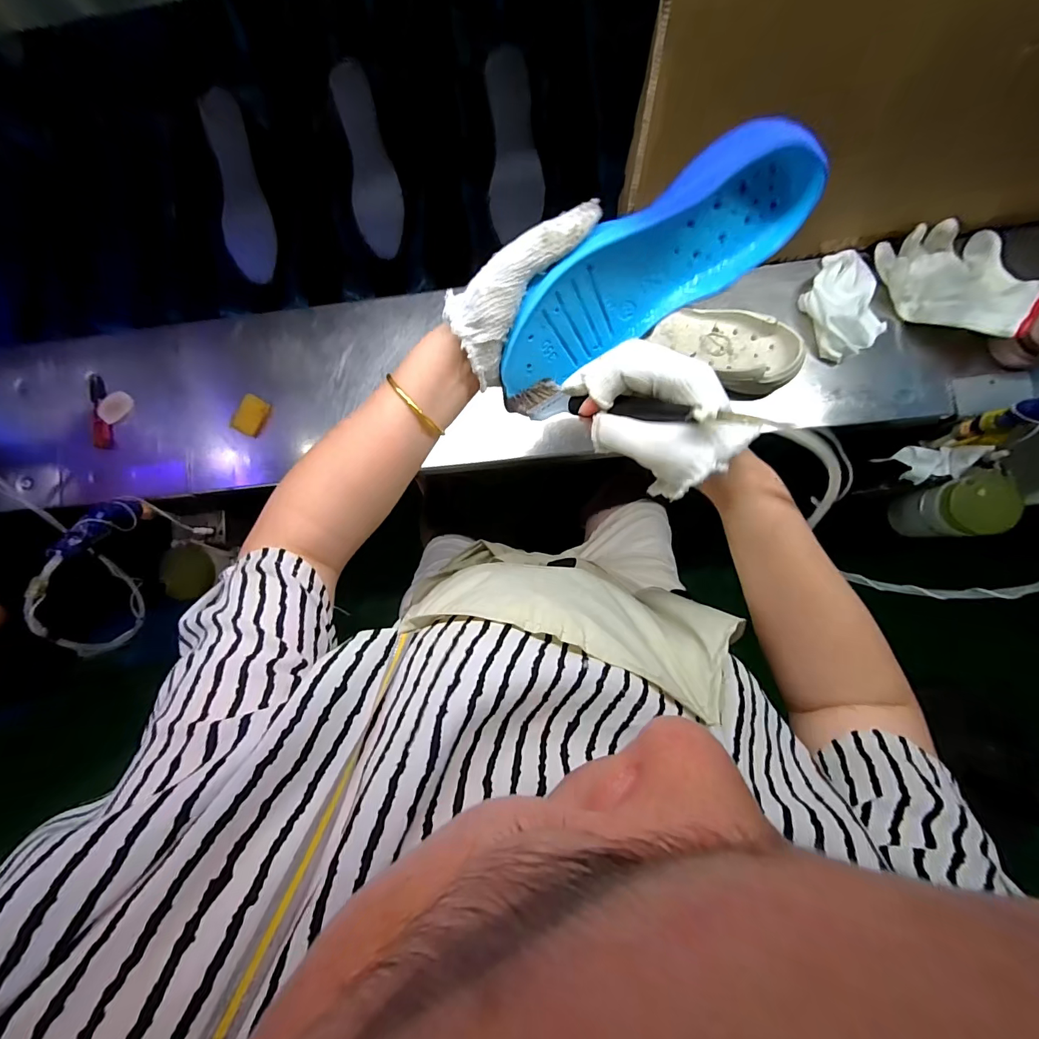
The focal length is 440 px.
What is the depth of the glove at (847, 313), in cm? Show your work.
Edges: (823, 257), (862, 351)
Real size ≈ 12.1 cm
Size in pixels = √((862 - 823)² + (351 - 257)²) = 102 px
Depth = focal length × real size / size in pixels = 440 × 12.1 / 102 = 52.2 cm
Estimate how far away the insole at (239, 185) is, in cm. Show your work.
Edges: (212, 86), (262, 284)
Real size ≈ 28.7 cm
Size in pixels = √((262 - 212)² + (284 - 86)²) = 204 px
Depth = focal length × real size / size in pixels = 440 × 28.7 / 204 = 61.9 cm
